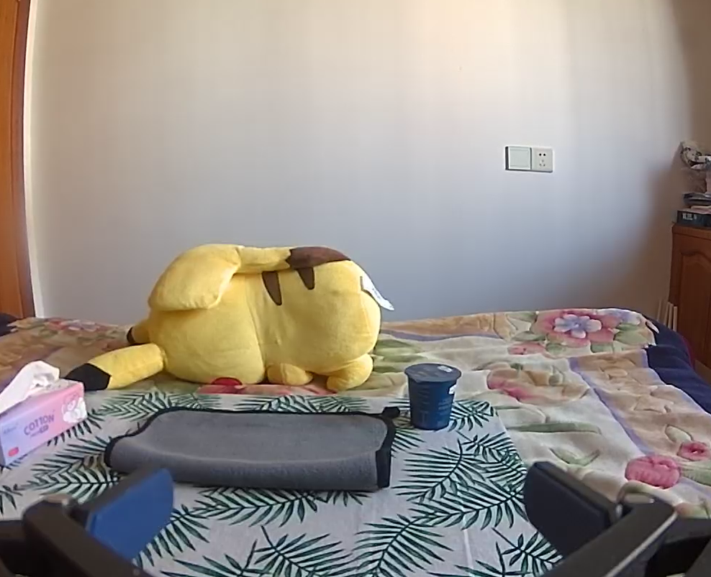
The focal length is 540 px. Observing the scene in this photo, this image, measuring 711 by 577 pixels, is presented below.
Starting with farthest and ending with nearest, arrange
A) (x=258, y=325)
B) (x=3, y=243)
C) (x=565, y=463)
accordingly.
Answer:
1. (x=3, y=243)
2. (x=258, y=325)
3. (x=565, y=463)

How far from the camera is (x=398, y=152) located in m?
1.759

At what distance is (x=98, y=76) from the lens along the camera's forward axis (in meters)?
1.762

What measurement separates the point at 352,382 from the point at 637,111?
1539mm

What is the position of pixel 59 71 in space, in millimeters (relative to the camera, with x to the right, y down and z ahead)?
(-1164, -896, 1762)

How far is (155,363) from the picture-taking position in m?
0.783

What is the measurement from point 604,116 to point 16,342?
6.137 ft

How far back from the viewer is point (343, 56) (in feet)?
5.614

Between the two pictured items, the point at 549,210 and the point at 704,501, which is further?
the point at 549,210

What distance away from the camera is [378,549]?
38.2cm

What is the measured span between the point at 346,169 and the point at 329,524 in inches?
58.64

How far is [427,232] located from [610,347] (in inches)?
37.26

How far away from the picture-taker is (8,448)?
479mm

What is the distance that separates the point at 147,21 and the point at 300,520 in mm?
1917

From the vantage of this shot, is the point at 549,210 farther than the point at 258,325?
Yes

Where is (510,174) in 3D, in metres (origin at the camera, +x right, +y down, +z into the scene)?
(0.526, -0.397, 1.741)

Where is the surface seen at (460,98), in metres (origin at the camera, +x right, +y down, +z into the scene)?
(0.352, -0.650, 1.710)

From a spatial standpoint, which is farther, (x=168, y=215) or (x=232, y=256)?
(x=168, y=215)

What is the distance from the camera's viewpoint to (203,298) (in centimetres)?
78.6

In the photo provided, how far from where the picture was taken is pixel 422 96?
1.718 m

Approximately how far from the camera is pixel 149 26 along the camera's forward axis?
171.8 cm

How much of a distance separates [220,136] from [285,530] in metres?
1.617

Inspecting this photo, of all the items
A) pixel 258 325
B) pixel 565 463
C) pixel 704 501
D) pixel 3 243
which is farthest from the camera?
pixel 3 243
